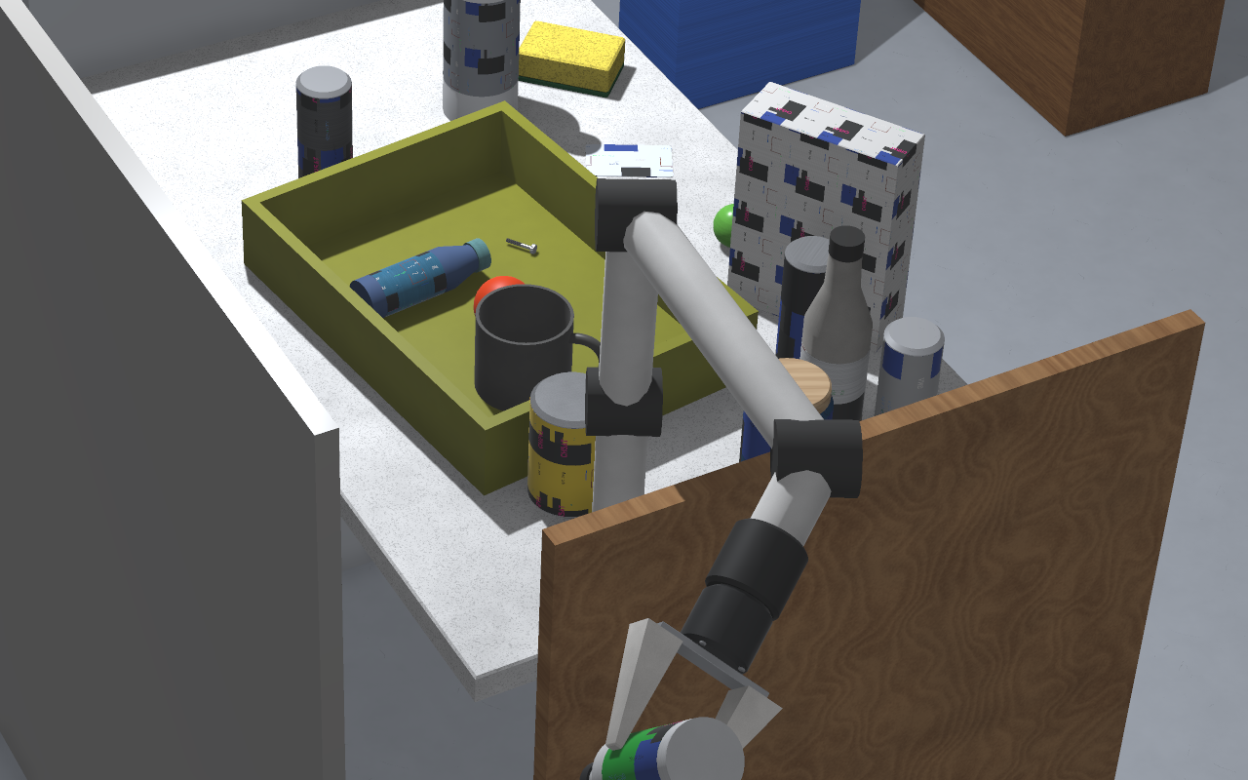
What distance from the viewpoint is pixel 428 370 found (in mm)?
2836

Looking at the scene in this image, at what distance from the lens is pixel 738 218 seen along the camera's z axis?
9.825 feet

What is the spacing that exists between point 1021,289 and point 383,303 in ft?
5.316

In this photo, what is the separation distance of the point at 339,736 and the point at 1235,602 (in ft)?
5.454

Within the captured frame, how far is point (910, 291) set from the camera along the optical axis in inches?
172.98

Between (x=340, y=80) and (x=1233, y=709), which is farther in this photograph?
(x=1233, y=709)

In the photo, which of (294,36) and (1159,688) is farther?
(1159,688)

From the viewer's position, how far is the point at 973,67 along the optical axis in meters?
4.823

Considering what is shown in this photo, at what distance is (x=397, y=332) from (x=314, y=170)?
30.2 cm

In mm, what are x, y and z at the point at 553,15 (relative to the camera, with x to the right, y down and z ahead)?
(-75, -397, 3422)

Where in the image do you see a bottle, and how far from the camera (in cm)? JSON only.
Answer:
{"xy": [841, 325], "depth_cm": 278.4}

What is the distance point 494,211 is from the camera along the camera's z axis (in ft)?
10.313

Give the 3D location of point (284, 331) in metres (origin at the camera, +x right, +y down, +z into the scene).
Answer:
(-0.314, -0.055, 2.991)

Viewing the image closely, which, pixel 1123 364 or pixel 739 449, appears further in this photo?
pixel 739 449

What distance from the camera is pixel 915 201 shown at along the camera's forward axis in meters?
2.947

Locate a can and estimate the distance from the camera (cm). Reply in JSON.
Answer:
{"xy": [561, 448], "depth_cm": 275.2}

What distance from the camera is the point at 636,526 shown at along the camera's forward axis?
7.935 ft

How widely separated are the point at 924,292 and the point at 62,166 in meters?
1.848

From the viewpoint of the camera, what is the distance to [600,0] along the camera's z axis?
492.2 centimetres
